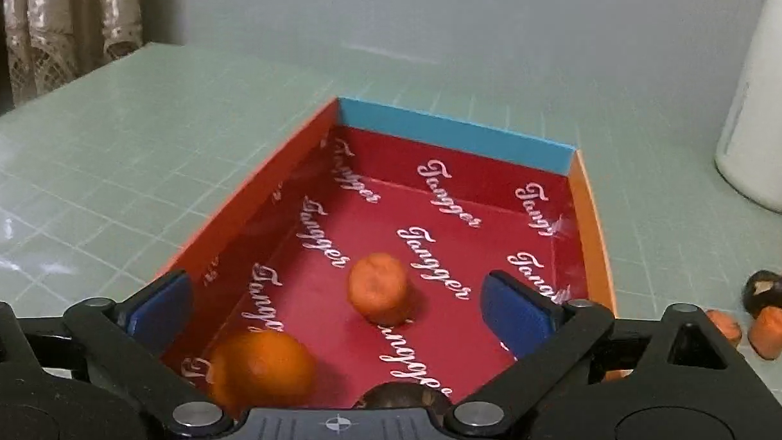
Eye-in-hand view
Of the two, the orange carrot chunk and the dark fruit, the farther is the orange carrot chunk.
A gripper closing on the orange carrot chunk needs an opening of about 3.1 centimetres.
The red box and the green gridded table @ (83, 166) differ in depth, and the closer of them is the red box.
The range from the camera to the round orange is 15.6 centimetres.
